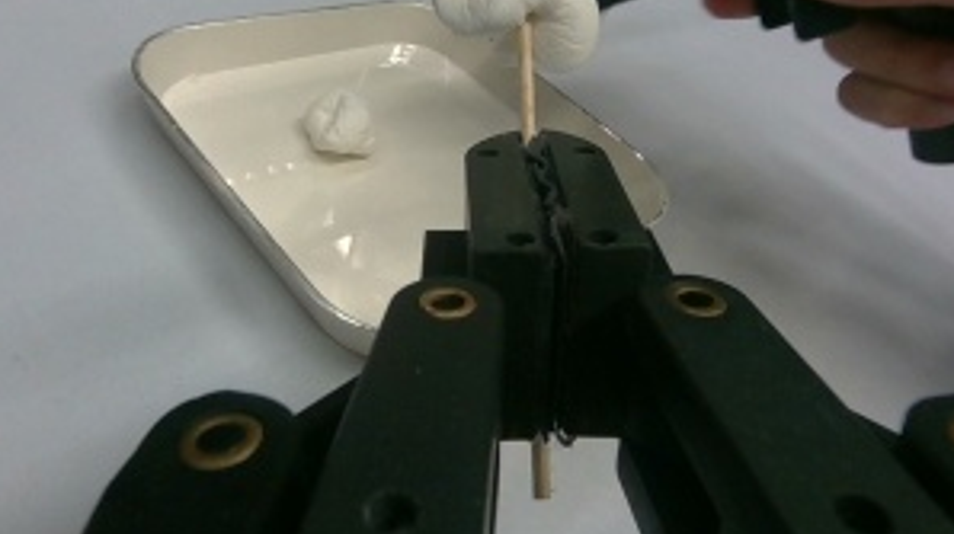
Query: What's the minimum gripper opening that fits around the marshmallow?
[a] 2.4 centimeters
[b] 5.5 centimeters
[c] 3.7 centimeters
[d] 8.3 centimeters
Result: a
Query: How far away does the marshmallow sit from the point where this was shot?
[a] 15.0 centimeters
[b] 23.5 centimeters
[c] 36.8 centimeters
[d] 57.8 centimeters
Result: b
